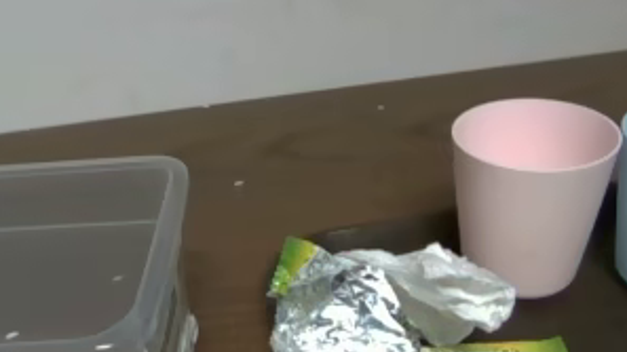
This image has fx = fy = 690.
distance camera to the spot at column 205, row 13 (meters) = 0.578
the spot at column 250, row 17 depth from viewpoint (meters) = 0.586
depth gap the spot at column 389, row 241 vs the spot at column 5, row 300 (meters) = 0.070
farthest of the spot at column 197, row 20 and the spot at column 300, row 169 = spot at column 197, row 20
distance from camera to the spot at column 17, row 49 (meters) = 0.564
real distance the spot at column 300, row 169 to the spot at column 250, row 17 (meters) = 0.160
